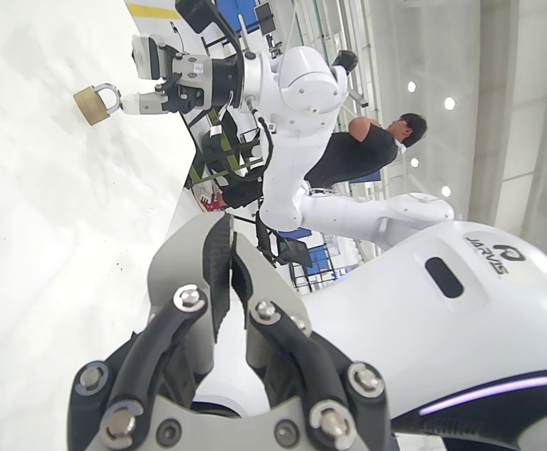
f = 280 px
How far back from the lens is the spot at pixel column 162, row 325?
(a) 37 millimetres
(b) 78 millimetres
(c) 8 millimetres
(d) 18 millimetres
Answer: (b)
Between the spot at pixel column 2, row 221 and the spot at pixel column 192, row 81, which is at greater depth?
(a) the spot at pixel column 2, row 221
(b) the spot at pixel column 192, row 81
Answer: (b)
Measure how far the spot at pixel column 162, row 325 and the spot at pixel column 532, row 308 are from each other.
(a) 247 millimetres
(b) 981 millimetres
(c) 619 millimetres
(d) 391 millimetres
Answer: (d)
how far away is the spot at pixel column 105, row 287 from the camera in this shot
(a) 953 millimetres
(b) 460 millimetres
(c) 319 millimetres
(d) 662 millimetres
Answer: (c)
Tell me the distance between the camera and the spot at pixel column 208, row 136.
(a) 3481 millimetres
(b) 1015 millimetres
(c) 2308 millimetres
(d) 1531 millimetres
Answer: (c)
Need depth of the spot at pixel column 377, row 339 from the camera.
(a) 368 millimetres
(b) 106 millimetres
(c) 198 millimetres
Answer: (a)
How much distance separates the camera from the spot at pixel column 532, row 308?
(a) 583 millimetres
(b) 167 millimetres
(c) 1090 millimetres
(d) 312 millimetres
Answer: (d)
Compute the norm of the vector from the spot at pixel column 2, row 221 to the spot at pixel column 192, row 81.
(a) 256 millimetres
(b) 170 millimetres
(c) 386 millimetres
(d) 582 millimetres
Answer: (a)
